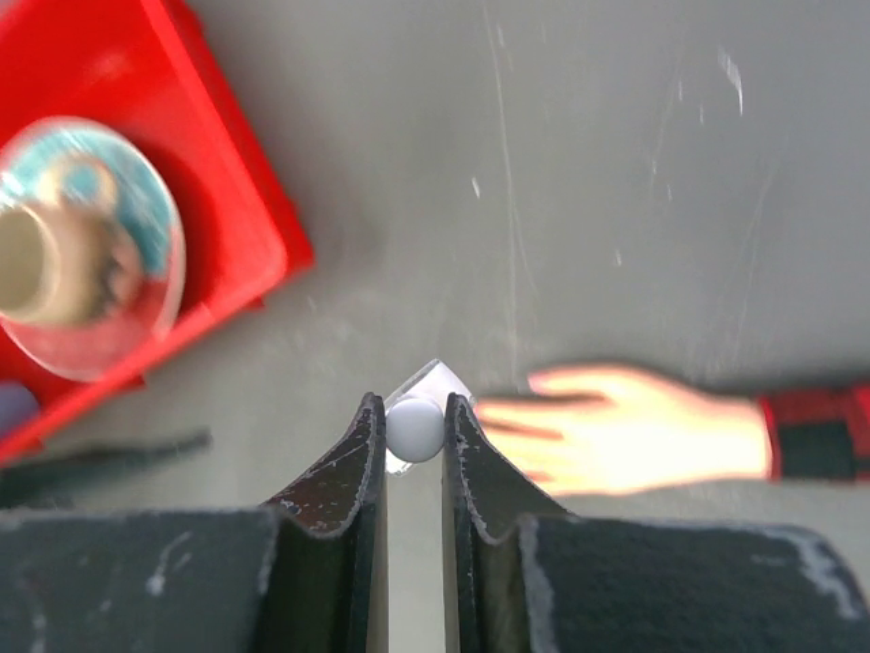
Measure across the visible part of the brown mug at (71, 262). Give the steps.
Real size ~ 12.6 cm
Endpoints: (71, 155), (71, 325)
Apparent size = 325 - 155 = 170 px
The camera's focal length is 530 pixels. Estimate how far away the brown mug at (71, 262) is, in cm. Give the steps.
Distance from the camera = focal length * real size / apparent size = 530 * 12.6 / 170 = 39.3 cm
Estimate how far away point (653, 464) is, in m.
0.34
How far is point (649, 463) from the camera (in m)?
0.34
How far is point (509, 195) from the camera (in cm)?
38.8
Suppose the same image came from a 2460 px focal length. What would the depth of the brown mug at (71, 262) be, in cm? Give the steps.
Distance from the camera = focal length * real size / apparent size = 2460 * 12.6 / 170 = 182.3 cm
